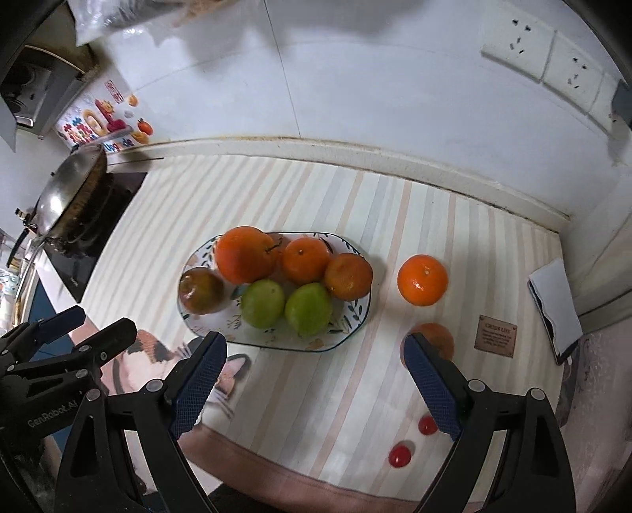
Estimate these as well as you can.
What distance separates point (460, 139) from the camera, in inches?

10.9 in

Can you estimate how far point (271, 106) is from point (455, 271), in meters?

0.391 m

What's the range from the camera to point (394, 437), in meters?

0.235 m

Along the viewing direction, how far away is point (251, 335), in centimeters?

29.7 cm

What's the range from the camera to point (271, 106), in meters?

0.343 m

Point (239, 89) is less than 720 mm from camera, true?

Yes

